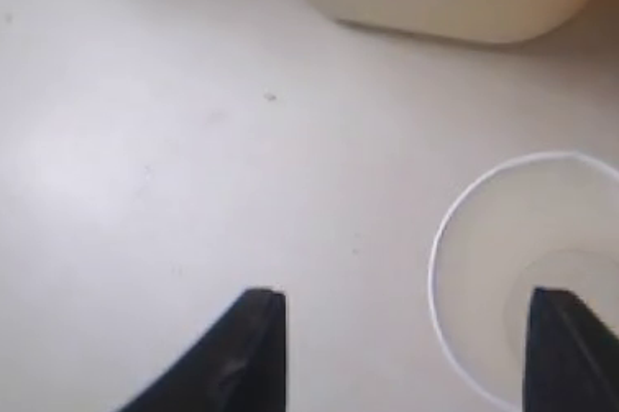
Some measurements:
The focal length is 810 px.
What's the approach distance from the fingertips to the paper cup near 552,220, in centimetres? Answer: 16.0 centimetres
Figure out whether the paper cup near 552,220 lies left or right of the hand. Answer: right
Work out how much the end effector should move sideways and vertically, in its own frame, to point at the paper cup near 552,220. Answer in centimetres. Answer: 5.3 centimetres right / 6.0 centimetres down
